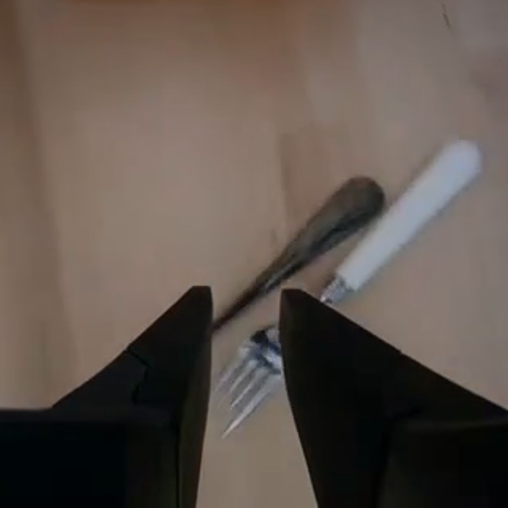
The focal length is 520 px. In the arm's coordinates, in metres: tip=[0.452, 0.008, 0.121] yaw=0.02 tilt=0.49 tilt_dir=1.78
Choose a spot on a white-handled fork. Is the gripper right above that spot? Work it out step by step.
White-handled fork: pixel (404, 223)
Going straight down, the gripper lands at: (259, 304)
Error right in the picture ≈ 0.065 m
Error up in the picture ≈ 0.036 m
Picture right, in the arm's axes = (cos(yaw), sin(yaw)) = (cos(0.02), sin(0.02)) = (1.000, 0.020)
Picture up, in the arm's axes = (-sin(yaw), cos(yaw)) = (-0.020, 1.000)
Move = error right · picture right + error up · picture up = 0.065 · (1.000, 0.020) + 0.036 · (-0.020, 1.000) = (0.064, 0.037) m
Goal = tip + move = (0.452, 0.008) + (0.064, 0.037) = (0.516, 0.045) m
Distance to move = √(0.064² + 0.037²) = 0.074 m
Lined up (within 0.02 m)? 0.074 ≥ 0.02, so no
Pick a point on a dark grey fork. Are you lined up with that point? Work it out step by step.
Dark grey fork: pixel (308, 246)
Going straight down, the gripper lands at: (259, 304)
Error right in the picture ≈ 0.023 m
Error up in the picture ≈ 0.026 m
Picture right, in the arm's axes = (cos(yaw), sin(yaw)) = (cos(0.02), sin(0.02)) = (1.000, 0.020)
Picture up, in the arm's axes = (-sin(yaw), cos(yaw)) = (-0.020, 1.000)
Move = error right · picture right + error up · picture up = 0.023 · (1.000, 0.020) + 0.026 · (-0.020, 1.000) = (0.022, 0.026) m
Goal = tip + move = (0.452, 0.008) + (0.022, 0.026) = (0.474, 0.034) m
Distance to move = √(0.022² + 0.026²) = 0.034 m
Lined up (within 0.02 m)? 0.034 ≥ 0.02, so no
